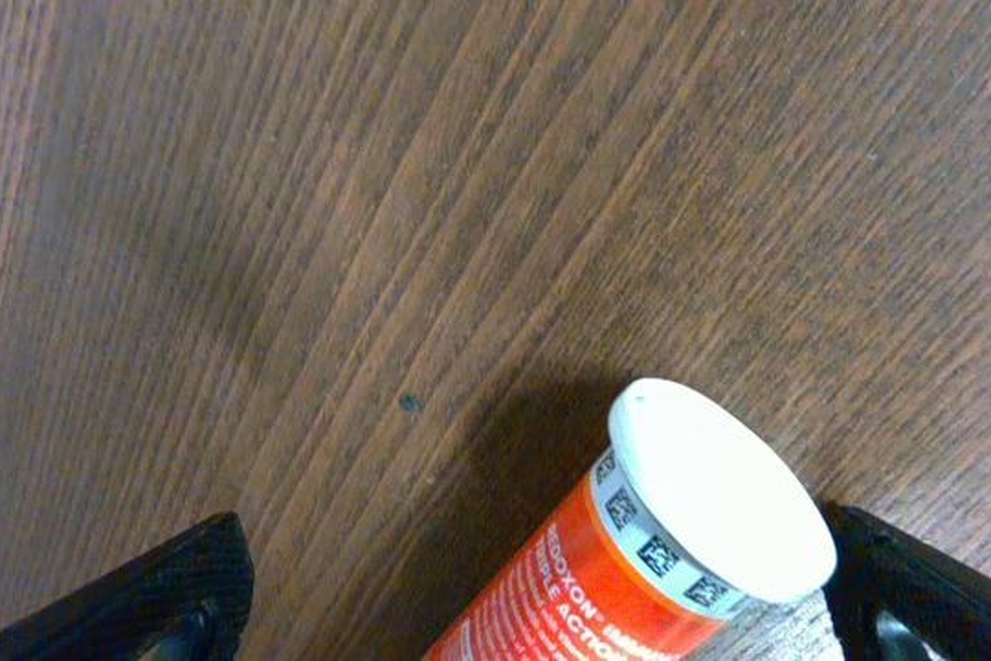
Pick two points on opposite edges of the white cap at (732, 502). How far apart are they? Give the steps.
Real span ≈ 3.4 cm
Opposite edges: (623, 393), (817, 588)
Span in pixels = sqrt((817 - 623)^2 + (588 - 393)^2) = 275 px
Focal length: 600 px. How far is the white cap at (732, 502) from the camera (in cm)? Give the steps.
Distance = focal length * real span / span in pixels = 600 * 3.4 / 275 = 7.4 cm
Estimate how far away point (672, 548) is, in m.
0.071
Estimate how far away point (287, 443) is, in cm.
12.7
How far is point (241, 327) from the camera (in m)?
0.121
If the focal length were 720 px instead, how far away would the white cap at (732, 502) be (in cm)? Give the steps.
Distance = focal length * real span / span in pixels = 720 * 3.4 / 275 = 8.9 cm
